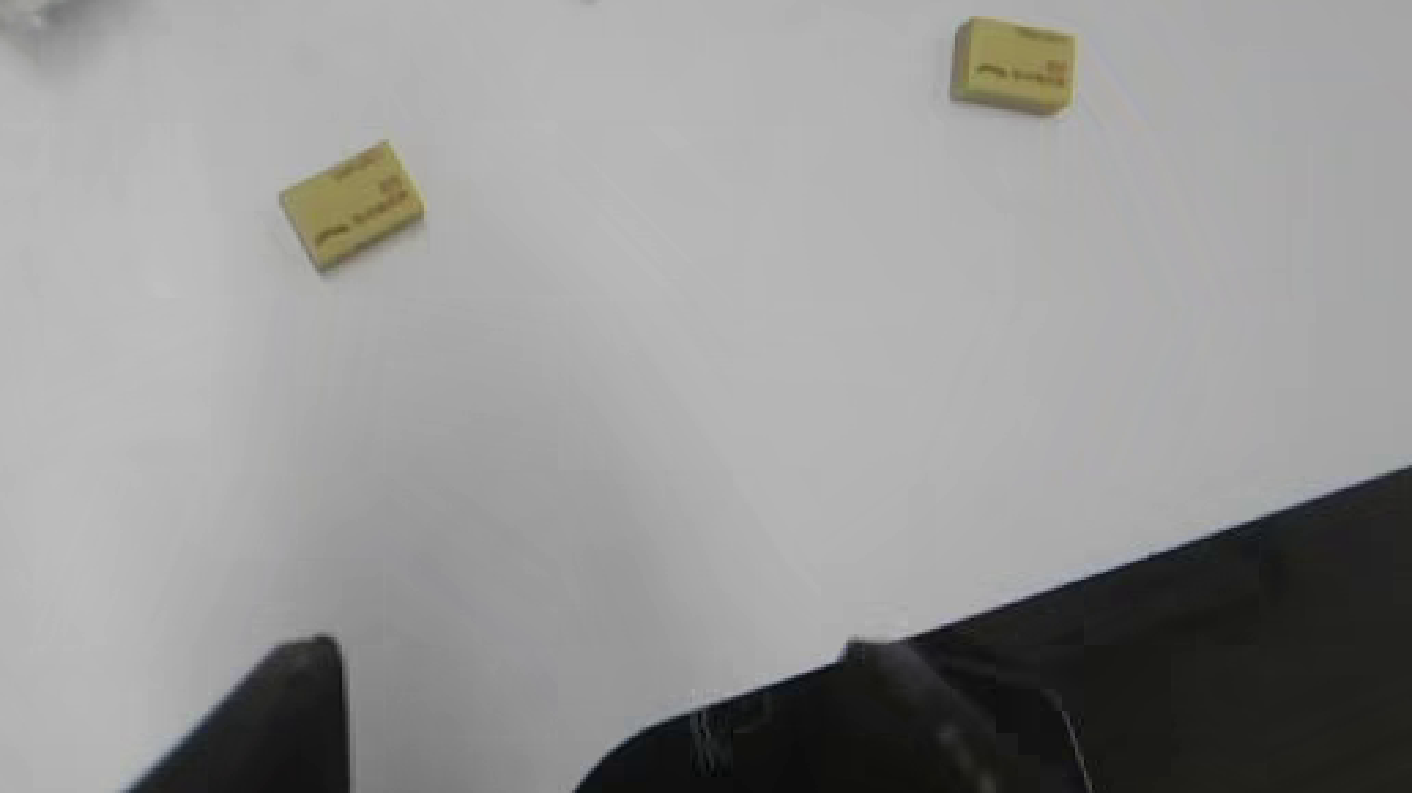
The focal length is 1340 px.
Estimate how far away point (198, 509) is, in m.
0.34
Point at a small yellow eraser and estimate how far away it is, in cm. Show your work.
Location: (359, 200)
Endpoints: (300, 234), (409, 175)
Size in pixels = √((409 - 300)² + (234 - 175)²) = 124 px
Real size ≈ 3.1 cm
Depth = focal length · real size / size in pixels = 1340 · 3.1 / 124 = 33.5 cm
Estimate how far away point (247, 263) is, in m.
0.35
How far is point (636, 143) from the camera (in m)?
0.37
